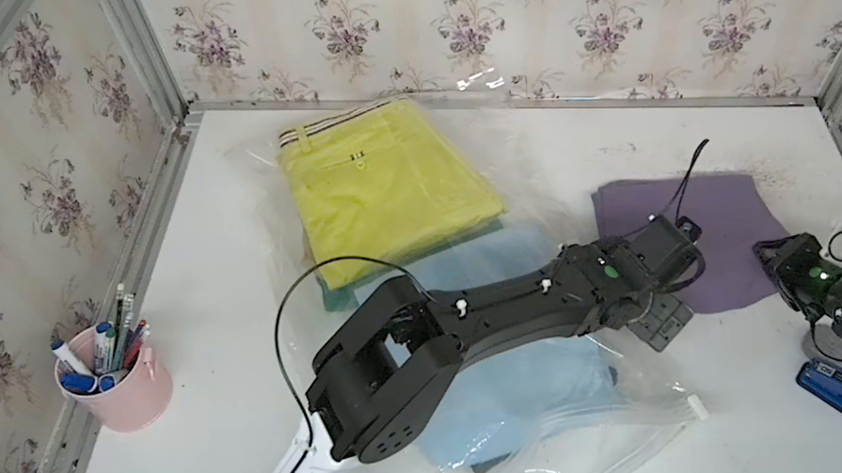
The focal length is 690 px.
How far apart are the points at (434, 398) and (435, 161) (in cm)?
51.4
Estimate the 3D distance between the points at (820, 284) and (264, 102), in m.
0.95
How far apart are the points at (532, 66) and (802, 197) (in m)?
0.50
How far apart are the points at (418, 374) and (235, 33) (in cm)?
83.1
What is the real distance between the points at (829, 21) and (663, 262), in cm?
69.0
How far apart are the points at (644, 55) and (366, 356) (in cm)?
82.0
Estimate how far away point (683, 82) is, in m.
1.25
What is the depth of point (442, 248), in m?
0.97
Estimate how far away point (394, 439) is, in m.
0.53
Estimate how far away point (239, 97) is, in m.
1.25
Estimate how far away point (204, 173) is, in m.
1.14
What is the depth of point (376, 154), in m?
1.04
